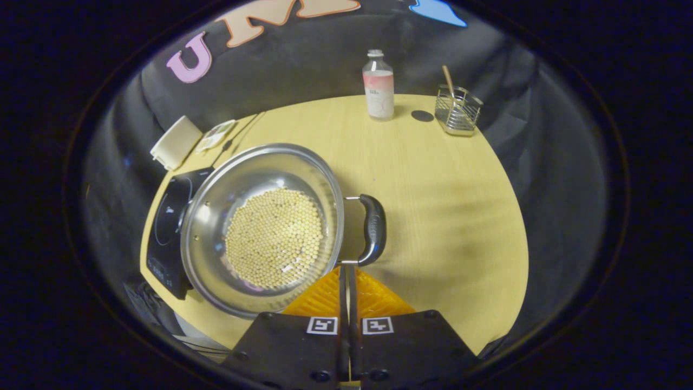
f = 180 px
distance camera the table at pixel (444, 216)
about 23cm
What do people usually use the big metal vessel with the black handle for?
It is normally used for cooking food on a stove.
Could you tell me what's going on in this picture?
A robot gripper is next to the handle of a metal pan holding many small pale round pieces, with a bottle and a wire basket farther back on the table.
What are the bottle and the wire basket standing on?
A light yellow wooden table
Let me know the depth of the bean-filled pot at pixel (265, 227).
about 27cm
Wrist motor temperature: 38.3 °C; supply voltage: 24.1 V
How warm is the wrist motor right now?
The wrist motor is at 38.3 °C.
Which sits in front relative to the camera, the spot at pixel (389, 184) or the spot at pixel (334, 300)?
the spot at pixel (334, 300)
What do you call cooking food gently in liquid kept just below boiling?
Simmering
